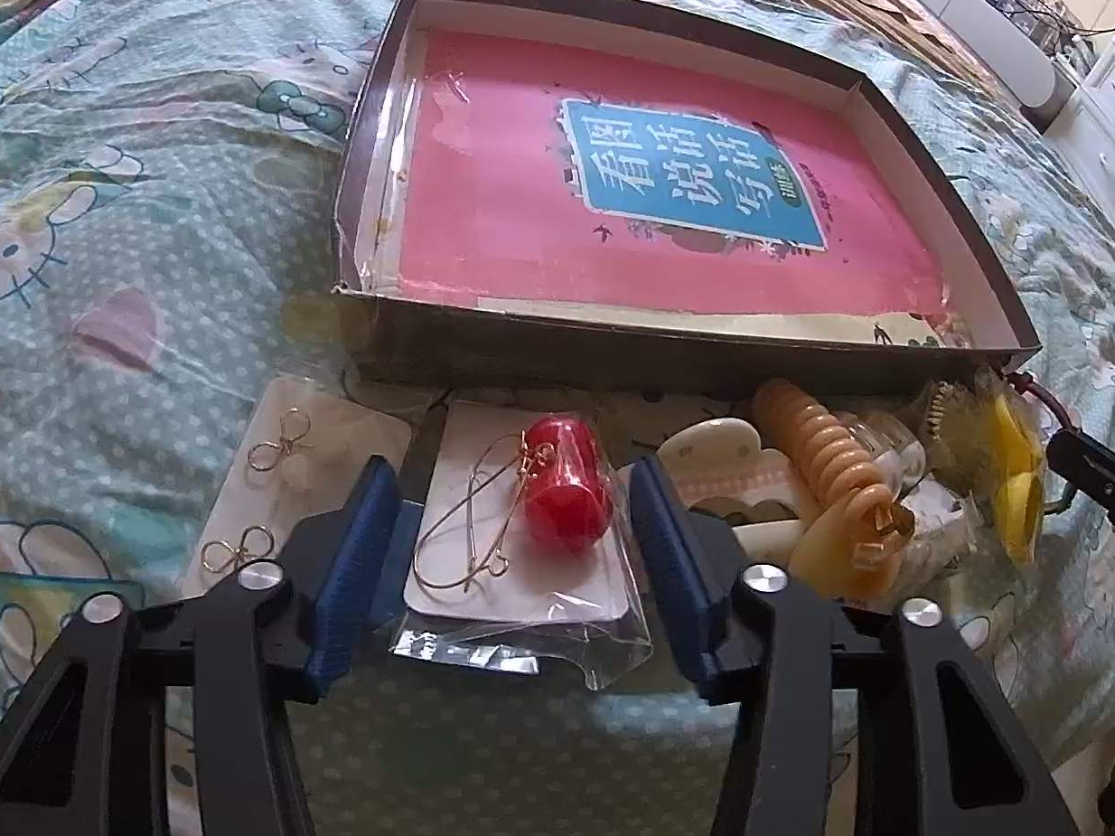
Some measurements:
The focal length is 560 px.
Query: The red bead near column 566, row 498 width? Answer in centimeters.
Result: 1.8 centimeters
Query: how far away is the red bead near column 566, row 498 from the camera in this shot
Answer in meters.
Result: 0.099 meters
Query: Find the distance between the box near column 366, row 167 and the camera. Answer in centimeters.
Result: 17.1 centimeters
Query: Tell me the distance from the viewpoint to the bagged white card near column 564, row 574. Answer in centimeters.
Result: 9.6 centimeters
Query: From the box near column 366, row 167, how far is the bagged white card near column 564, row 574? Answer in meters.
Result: 0.136 meters
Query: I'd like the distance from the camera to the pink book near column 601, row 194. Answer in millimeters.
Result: 214 millimeters
